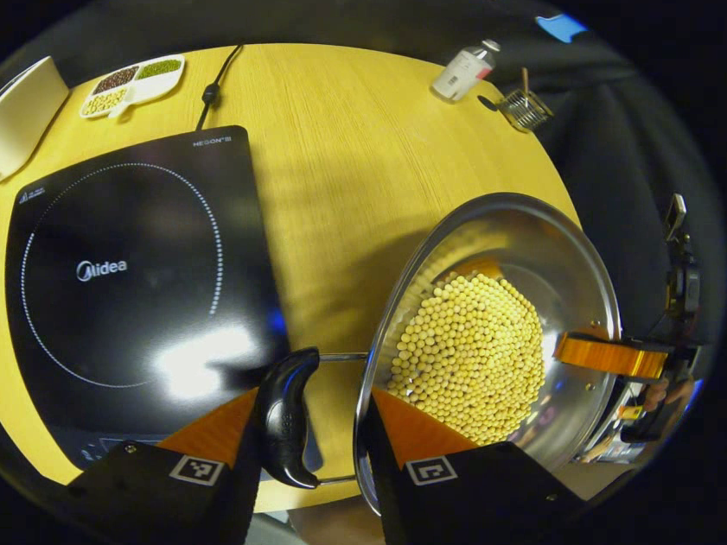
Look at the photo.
* **depth at the point at (375, 151) (centimetres):** 25.1
* **range to the wooden table at (325, 160) (centimetres):** 22.8
* **lens-to-steel pot at (542, 256) distance (centimetres):** 20.1
* **distance from camera to the black induction cooktop at (135, 282) (centimetres):** 12.3
